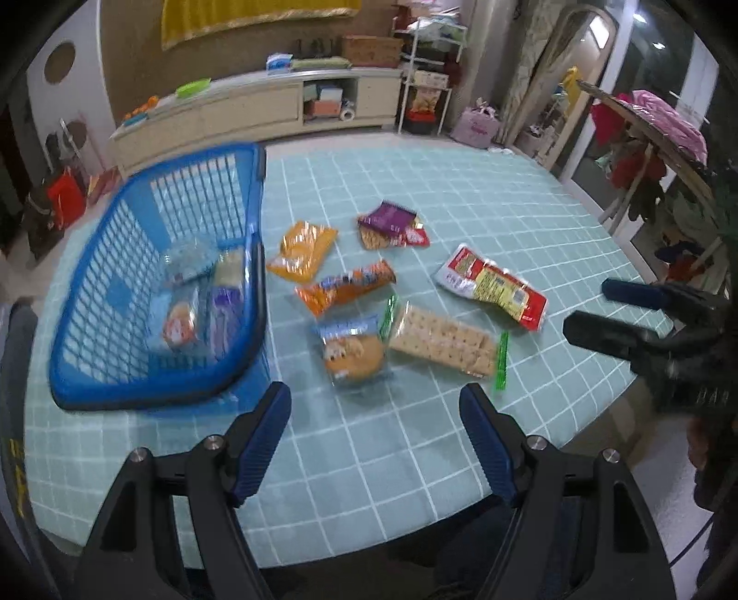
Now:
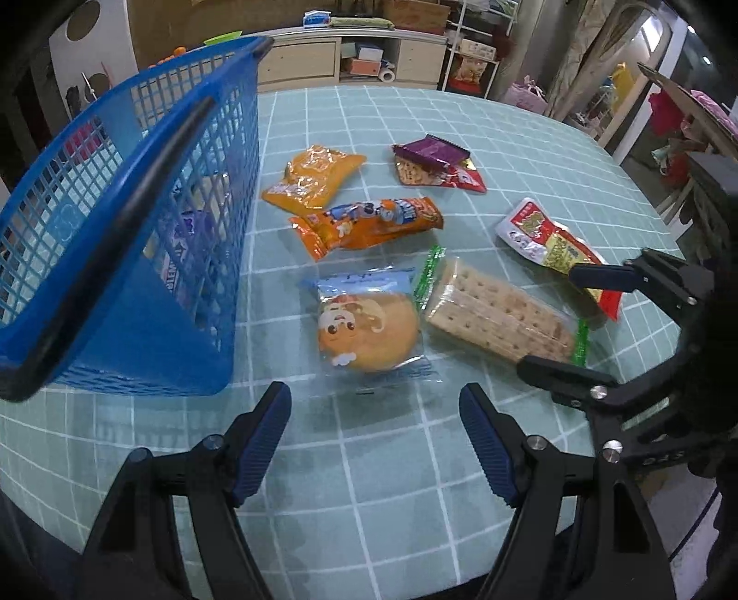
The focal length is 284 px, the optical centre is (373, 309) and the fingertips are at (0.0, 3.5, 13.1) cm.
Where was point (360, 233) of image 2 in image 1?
[341, 295]
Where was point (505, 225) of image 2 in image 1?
[444, 270]
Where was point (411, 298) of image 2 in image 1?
[377, 335]
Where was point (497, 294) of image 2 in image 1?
[436, 324]
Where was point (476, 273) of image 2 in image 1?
[420, 312]
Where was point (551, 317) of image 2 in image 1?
[477, 334]
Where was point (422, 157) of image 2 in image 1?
[379, 227]
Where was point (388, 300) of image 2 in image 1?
[364, 337]
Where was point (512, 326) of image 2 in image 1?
[447, 343]
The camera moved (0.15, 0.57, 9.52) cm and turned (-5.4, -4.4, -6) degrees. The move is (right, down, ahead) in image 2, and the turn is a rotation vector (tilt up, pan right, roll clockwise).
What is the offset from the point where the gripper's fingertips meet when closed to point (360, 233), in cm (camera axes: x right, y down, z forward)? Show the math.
In image 1: (341, 295)
Lens distortion: small
Corrected for the turn = (341, 295) rotated by (5.4, 4.4, 6) degrees = (366, 266)
Shift in y = 266 − 233 = 33 px
Pixels from centre = 266 − 309 = -43 px
Depth = (focal length × move down − pixels from centre × move ahead) / shift = (284 × 0.57 − (-43) × 9.52) / 33 = (161.88 − (-409.36)) / 33 = 571.24 / 33 = 17.3 cm
Right of the camera = (x − centre x) × depth / focal length = (360 − 373) × 17.3 / 284 = -0.8 cm
Down from the camera = (y − centre y) × depth / focal length = (233 − 309) × 17.3 / 284 = -4.6 cm
Offset = (right, down, depth) − fingertips = (-0.8, -4.6, 17.3) − (0.0, 3.5, 13.1) = (-0.8, -8.1, 4.2) cm
Between the fingers? no
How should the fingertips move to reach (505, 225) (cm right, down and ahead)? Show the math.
In image 1: (444, 270)
Lens distortion: too large to triangulate
Depth ≈ 20.6 cm
Right of the camera ≈ 10.8 cm
Down from the camera ≈ -6.8 cm
Offset = (right, down, depth) − fingertips = (10.8, -6.8, 20.6) − (0.0, 3.5, 13.1) = (10.8, -10.3, 7.5) cm
Between the fingers? no
